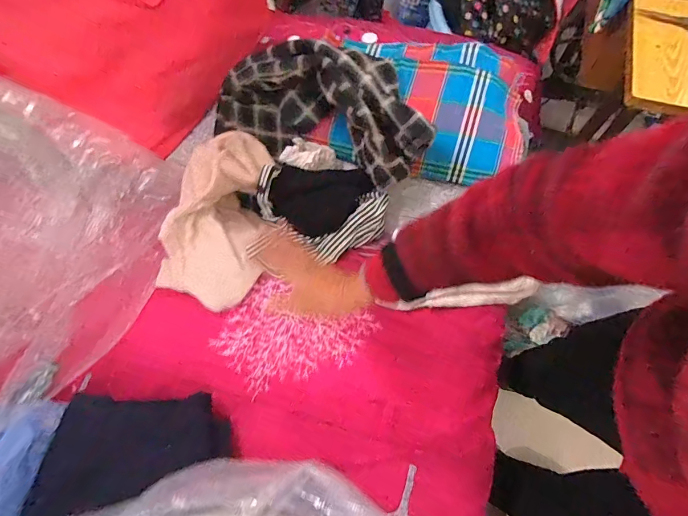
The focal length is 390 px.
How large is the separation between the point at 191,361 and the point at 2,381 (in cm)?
28.2

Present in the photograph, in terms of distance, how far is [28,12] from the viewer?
68.0 cm

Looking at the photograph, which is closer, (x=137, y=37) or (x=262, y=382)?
(x=262, y=382)

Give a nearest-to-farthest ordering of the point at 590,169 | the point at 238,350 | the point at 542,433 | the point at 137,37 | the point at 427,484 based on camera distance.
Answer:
the point at 590,169 → the point at 427,484 → the point at 238,350 → the point at 137,37 → the point at 542,433

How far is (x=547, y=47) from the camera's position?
46.99 inches

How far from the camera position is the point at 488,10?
40.79 inches

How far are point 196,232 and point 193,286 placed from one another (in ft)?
0.353

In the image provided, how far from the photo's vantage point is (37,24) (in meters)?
0.696

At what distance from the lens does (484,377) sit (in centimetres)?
72.7

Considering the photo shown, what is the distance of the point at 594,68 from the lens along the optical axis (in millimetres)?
840

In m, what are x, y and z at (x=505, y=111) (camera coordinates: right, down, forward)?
(0.326, -0.297, 0.792)

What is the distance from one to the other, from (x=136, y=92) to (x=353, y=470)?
0.869 metres

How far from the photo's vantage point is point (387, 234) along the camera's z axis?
2.609ft

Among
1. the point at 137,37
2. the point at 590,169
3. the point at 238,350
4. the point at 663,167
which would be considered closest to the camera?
the point at 663,167

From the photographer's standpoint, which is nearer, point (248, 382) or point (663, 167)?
point (663, 167)

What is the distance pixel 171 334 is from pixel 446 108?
0.684m

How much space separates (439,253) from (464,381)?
0.423m

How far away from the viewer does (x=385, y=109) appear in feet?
2.223

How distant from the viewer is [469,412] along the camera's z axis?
0.698 metres

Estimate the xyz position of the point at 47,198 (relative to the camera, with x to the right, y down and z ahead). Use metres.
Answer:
(-0.573, -0.114, 0.735)

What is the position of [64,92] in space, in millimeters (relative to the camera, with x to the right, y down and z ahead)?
(-559, -330, 761)

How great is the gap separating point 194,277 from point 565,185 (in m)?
0.646

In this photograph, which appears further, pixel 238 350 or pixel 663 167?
pixel 238 350
